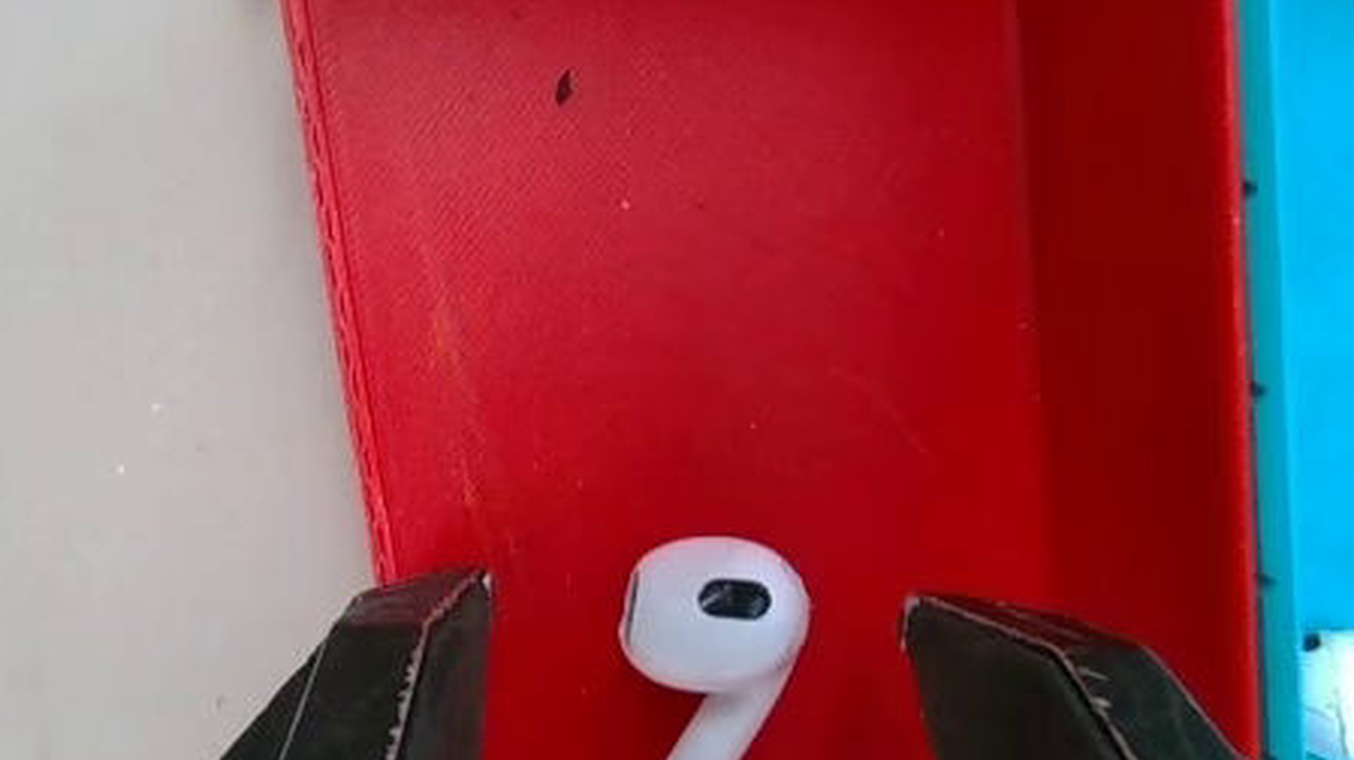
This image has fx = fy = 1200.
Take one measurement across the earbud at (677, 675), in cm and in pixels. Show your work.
Actual size ≈ 1.6 cm
Edge pixels: (625, 649), (763, 718)
Size in the image = sqrt((763 - 625)^2 + (718 - 649)^2) = 154 px
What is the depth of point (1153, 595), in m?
0.111
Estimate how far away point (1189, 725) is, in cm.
7.5
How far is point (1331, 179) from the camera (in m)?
0.125
